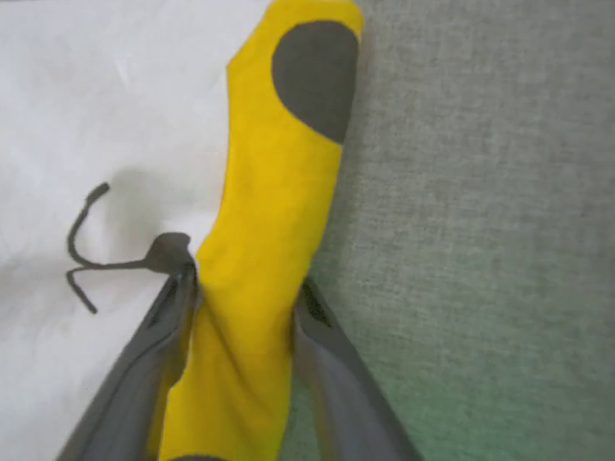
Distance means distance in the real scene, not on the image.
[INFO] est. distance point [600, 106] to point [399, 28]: 1.9 in.
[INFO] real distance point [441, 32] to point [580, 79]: 1.3 in.
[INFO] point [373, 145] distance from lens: 3.7 in.
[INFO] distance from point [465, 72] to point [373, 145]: 1.1 in.
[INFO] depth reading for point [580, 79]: 3.6 in.
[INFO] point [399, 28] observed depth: 3.8 in.
